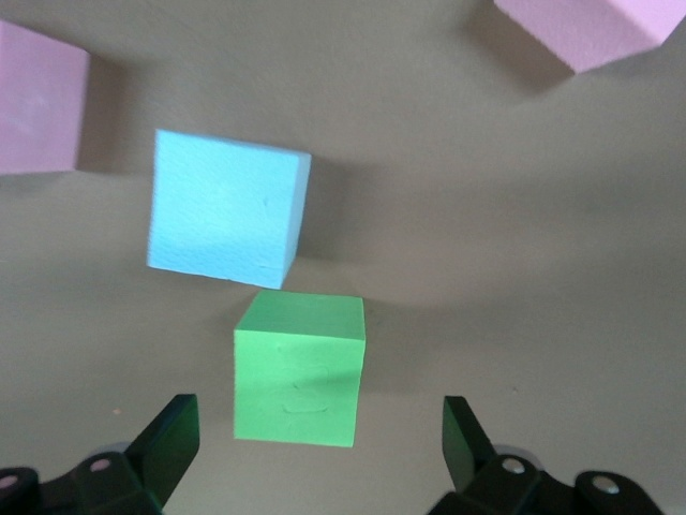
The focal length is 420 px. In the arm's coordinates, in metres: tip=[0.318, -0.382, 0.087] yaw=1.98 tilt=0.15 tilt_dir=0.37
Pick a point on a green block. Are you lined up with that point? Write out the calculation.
Green block: at (298, 353)
Where the gripper would land: (324, 376)
Gap right in the picture ≈ -0.012 m
Gap up in the picture ≈ 0.013 m
Picture right, in the arm's axes = (cos(yaw), sin(yaw)) = (cos(1.98), sin(1.98)) = (-0.398, 0.917)
Picture up, in the arm's axes = (-sin(yaw), cos(yaw)) = (-0.917, -0.398)
Move = gap right * picture right + gap up * picture up = -0.012 * (-0.398, 0.917) + 0.013 * (-0.917, -0.398) = (-0.007, -0.016) m
New position = tip + move = (0.318, -0.382) + (-0.007, -0.016) = (0.311, -0.398) m
Distance to move = sqrt((-0.007)^2 + (-0.016)^2) = 0.017 m
Lined up (within 0.02 m)? 0.017 < 0.02, so yes
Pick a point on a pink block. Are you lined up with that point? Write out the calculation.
Pink block: at (44, 70)
Where the gripper would land: (324, 376)
Gap right in the picture ≈ -0.125 m
Gap up in the picture ≈ 0.144 m
Picture right, in the arm's axes = (cos(yaw), sin(yaw)) = (cos(1.98), sin(1.98)) = (-0.398, 0.917)
Picture up, in the arm's axes = (-sin(yaw), cos(yaw)) = (-0.917, -0.398)
Move = gap right * picture right + gap up * picture up = -0.125 * (-0.398, 0.917) + 0.144 * (-0.917, -0.398) = (-0.082, -0.172) m
New position = tip + move = (0.318, -0.382) + (-0.082, -0.172) = (0.236, -0.554) m
Distance to move = sqrt((-0.082)^2 + (-0.172)^2) = 0.191 m
Lined up (within 0.02 m)? 0.191 >= 0.02, so no
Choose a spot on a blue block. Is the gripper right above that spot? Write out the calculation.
Blue block: at (227, 197)
Where the gripper would land: (324, 376)
Gap right in the picture ≈ -0.038 m
Gap up in the picture ≈ 0.085 m
Picture right, in the arm's axes = (cos(yaw), sin(yaw)) = (cos(1.98), sin(1.98)) = (-0.398, 0.917)
Picture up, in the arm's axes = (-sin(yaw), cos(yaw)) = (-0.917, -0.398)
Move = gap right * picture right + gap up * picture up = -0.038 * (-0.398, 0.917) + 0.085 * (-0.917, -0.398) = (-0.063, -0.069) m
New position = tip + move = (0.318, -0.382) + (-0.063, -0.069) = (0.255, -0.451) m
Distance to move = sqrt((-0.063)^2 + (-0.069)^2) = 0.093 m
Lined up (within 0.02 m)? 0.093 >= 0.02, so no
